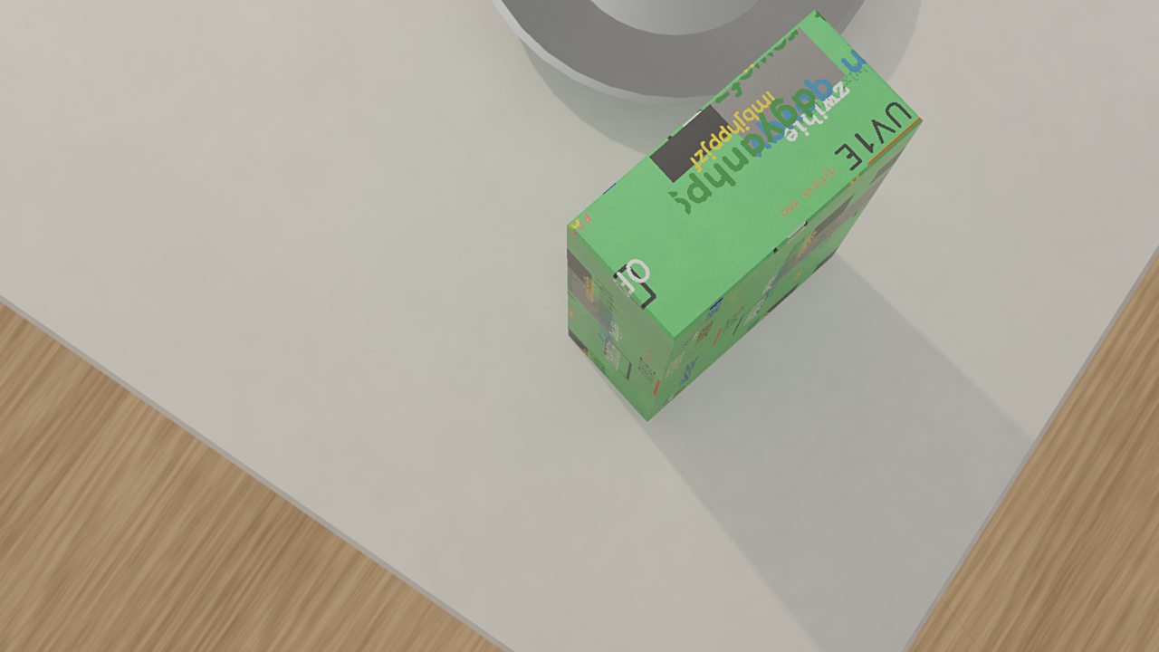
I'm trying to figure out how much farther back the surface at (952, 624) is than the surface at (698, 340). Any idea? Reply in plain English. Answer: Looks like 69.8 centimeters.
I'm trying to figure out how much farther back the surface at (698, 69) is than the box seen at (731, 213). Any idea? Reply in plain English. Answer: Looks like 16.2 centimeters.
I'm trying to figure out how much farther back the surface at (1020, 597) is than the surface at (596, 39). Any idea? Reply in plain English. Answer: Looks like 57.7 centimeters.
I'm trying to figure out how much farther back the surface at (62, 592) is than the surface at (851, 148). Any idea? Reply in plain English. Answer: Looks like 73.9 centimeters.
